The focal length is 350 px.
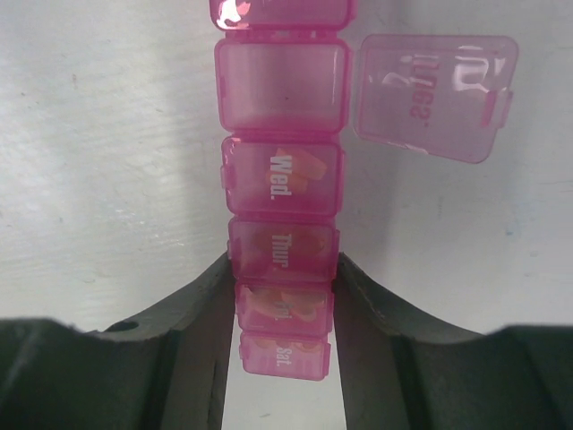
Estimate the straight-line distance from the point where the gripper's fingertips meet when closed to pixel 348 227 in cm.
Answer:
3.4

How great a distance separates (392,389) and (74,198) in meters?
0.141

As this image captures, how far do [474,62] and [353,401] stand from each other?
123 mm

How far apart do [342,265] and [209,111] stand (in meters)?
0.075

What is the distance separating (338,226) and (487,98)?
7.7cm

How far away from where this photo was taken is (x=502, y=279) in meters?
0.171

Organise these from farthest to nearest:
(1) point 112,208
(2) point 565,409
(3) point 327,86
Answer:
1. (1) point 112,208
2. (3) point 327,86
3. (2) point 565,409

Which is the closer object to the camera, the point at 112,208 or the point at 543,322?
the point at 112,208

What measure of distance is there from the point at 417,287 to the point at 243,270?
0.093 meters

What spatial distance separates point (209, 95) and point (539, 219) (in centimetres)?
15.3

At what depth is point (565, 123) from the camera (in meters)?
0.134

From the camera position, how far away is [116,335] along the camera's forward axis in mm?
64

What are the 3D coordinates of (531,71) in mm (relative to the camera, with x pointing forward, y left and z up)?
(126, -92, 54)

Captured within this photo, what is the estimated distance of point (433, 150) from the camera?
5.45 inches

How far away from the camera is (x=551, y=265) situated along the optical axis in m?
0.167

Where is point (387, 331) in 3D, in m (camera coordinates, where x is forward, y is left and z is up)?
(0.069, -0.021, -0.023)

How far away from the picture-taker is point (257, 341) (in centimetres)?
14.8

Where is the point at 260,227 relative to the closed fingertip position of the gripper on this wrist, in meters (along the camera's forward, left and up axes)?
(-0.028, 0.007, 0.014)

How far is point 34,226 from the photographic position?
0.151 meters

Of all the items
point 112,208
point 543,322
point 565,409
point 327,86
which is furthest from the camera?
point 543,322

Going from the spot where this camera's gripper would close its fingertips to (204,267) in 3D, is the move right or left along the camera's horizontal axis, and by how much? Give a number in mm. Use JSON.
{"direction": "left", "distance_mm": 35}

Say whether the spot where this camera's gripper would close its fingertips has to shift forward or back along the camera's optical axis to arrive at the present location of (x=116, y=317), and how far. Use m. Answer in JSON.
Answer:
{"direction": "forward", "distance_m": 0.026}

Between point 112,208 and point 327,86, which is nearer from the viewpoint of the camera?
point 327,86

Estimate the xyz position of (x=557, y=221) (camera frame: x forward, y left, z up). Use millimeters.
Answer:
(155, -125, -2)

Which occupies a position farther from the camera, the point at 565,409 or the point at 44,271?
the point at 44,271

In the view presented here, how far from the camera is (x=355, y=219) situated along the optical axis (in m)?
0.154

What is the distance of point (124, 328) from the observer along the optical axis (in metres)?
0.071
